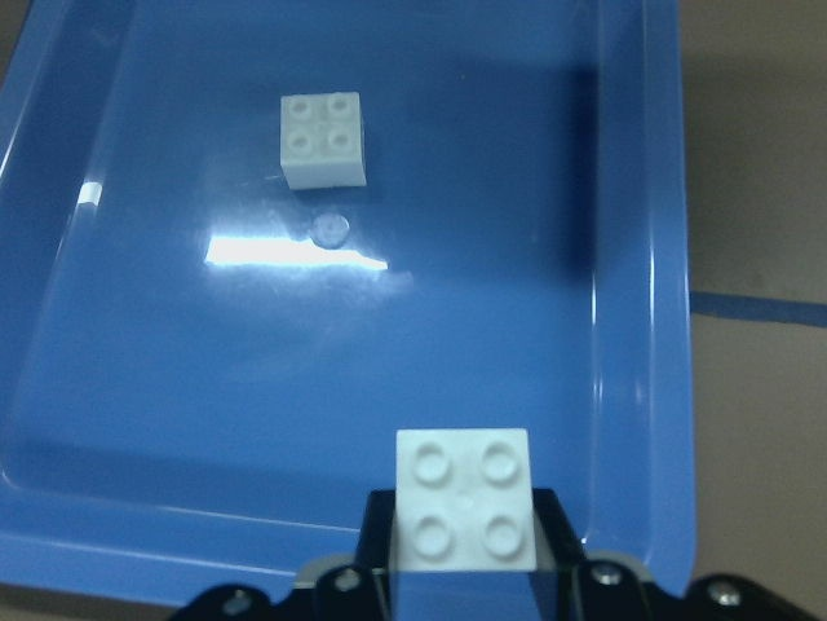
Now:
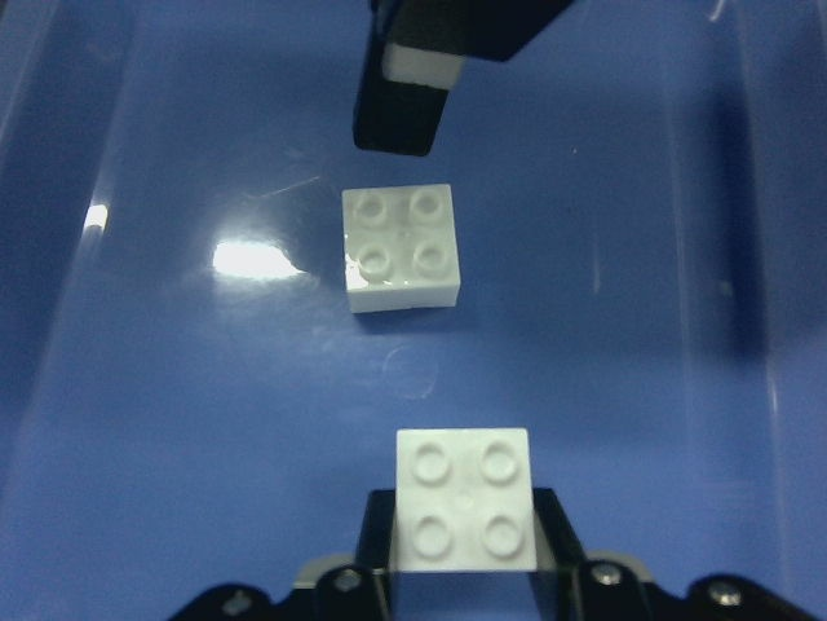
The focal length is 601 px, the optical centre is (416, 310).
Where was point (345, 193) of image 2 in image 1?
[283, 98]
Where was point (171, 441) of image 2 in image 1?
[156, 276]
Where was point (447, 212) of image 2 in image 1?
[355, 111]
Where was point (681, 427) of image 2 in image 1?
[527, 270]
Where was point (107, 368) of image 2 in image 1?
[113, 227]
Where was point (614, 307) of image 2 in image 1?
[485, 187]
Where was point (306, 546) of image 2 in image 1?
[250, 346]
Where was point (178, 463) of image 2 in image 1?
[161, 291]
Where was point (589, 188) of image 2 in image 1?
[474, 103]
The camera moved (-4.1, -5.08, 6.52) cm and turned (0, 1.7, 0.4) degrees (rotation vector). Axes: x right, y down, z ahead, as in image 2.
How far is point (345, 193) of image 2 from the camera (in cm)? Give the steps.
Same point in image 1: (283, 98)
Lens distortion: small
Corrected for the turn = (283, 98) rotated by (0, -1.7, -0.4) degrees = (263, 97)
Shift in y = 97 − 193 = -96 px
Pixels from centre = 97 − 310 = -213 px
Depth = (focal length × move down − pixels from centre × move ahead) ÷ shift = (601 × (-5.08) − (-213) × 6.52) ÷ (-96) = (-3053.08 − (-1388.76)) ÷ (-96) = -1664.32 ÷ (-96) = 17.3 cm
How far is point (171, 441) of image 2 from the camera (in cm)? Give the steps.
Same point in image 1: (156, 276)
Lens distortion: small
Corrected for the turn = (156, 276) rotated by (0, -1.7, -0.4) degrees = (134, 277)
Shift in y = 277 − 441 = -164 px
Pixels from centre = 277 − 310 = -33 px
Depth = (focal length × move down − pixels from centre × move ahead) ÷ shift = (601 × (-5.08) − (-33) × 6.52) ÷ (-164) = (-3053.08 − (-215.16)) ÷ (-164) = -2837.92 ÷ (-164) = 17.3 cm
